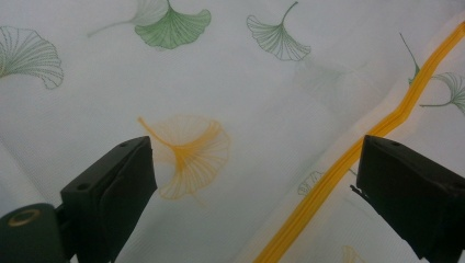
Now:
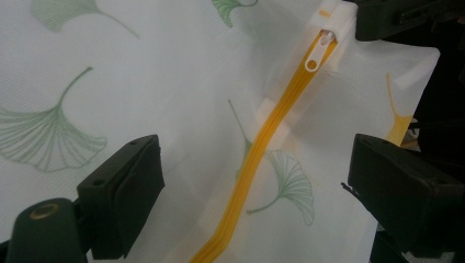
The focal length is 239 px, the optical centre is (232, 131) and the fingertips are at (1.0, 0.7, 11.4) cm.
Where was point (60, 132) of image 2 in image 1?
[285, 39]
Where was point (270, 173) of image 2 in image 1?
[442, 86]
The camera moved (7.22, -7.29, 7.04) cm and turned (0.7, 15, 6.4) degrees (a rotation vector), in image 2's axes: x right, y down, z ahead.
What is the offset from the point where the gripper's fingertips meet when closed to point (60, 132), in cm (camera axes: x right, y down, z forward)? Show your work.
Match in image 1: (285, 39)
Lens distortion: small
Corrected for the turn = (285, 39) rotated by (-0.7, -15, -6.4) degrees = (211, 42)
Parallax in x = 211 - 60 = 151 px
Pixels from centre = 211 - 232 = -21 px
Depth = (focal length · move right - pixels from centre · move ahead) / parallax = (239 · 7.22 - (-21) · 7.04) / 151 = (1725.58 - (-147.84)) / 151 = 1873.42 / 151 = 12.4 cm
Right of the camera = (x - centre x) · depth / focal length = (60 - 232) · 12.4 / 239 = -8.9 cm
Down from the camera = (y - centre y) · depth / focal length = (132 - 131) · 12.4 / 239 = 0.1 cm
Offset = (right, down, depth) - fingertips = (-8.9, 0.1, 12.4) - (1.0, 0.7, 11.4) = (-9.9, -0.6, 1.0) cm
Between the fingers? no
